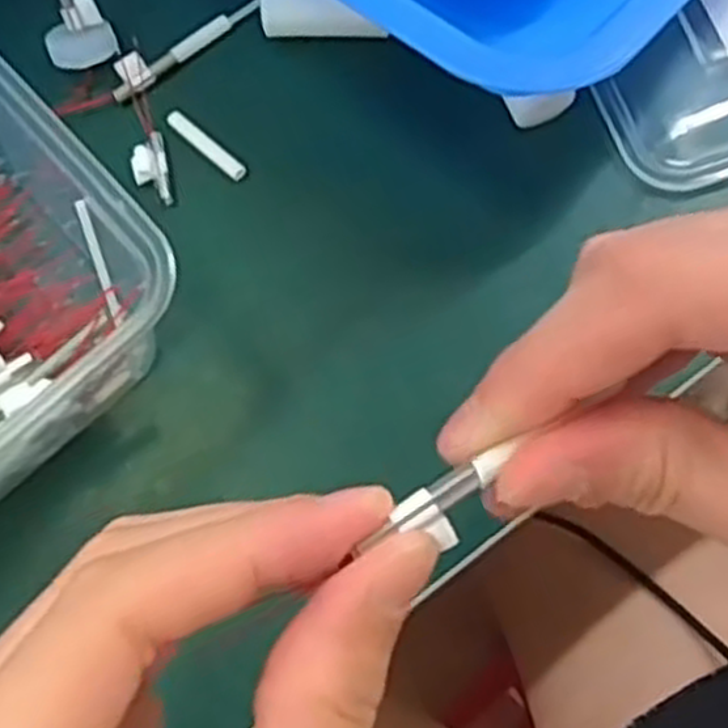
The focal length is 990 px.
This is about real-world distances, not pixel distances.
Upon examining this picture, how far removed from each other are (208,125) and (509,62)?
10.6 cm

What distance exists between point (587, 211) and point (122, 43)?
0.160 m

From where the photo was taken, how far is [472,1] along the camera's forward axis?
29.3 centimetres

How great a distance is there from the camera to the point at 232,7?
12.85 inches

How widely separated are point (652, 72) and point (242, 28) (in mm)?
133

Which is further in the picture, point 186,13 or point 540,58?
point 186,13

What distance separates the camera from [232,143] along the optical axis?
315 millimetres

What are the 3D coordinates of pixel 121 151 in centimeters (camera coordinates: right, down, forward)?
(-7.5, -6.7, 31.5)

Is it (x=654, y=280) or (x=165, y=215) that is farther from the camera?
(x=165, y=215)

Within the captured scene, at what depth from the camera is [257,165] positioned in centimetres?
31.3

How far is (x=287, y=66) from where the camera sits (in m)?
0.319

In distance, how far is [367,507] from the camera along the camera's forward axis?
151 mm

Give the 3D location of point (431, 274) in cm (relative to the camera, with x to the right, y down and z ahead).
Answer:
(2.2, -2.8, 30.8)

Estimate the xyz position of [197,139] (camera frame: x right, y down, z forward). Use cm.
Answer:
(-5.2, -7.1, 31.6)

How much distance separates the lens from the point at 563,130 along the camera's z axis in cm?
30.6

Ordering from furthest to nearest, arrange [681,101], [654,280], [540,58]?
[681,101] > [540,58] > [654,280]

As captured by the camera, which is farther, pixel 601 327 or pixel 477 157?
pixel 477 157

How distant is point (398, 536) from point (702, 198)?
19.9 cm

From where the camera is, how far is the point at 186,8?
1.079ft

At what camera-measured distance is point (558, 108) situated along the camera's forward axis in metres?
0.304

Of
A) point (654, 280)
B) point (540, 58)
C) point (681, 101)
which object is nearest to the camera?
point (654, 280)
